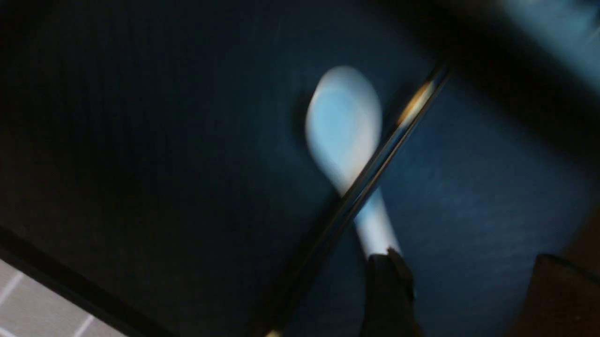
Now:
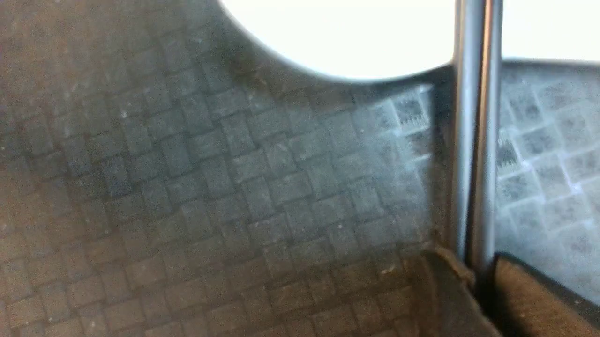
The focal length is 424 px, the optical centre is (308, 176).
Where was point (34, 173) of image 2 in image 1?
[59, 150]
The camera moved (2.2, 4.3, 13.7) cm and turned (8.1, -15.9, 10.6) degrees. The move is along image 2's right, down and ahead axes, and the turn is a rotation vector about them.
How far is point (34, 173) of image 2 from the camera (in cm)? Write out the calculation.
Match in image 1: (59, 150)
Lens distortion: small
Corrected for the turn = (59, 150) rotated by (-8.1, 15.9, -10.6) degrees = (201, 241)
Disparity in x = 201 - 34 = 167 px
Pixels from centre = 201 - 308 = -107 px
Depth = (focal length · move right - pixels from centre · move ahead) / disparity = (424 · 2.2 - (-107) · 13.7) / 167 = (932.8 - (-1465.9)) / 167 = 2398.7 / 167 = 14.4 cm
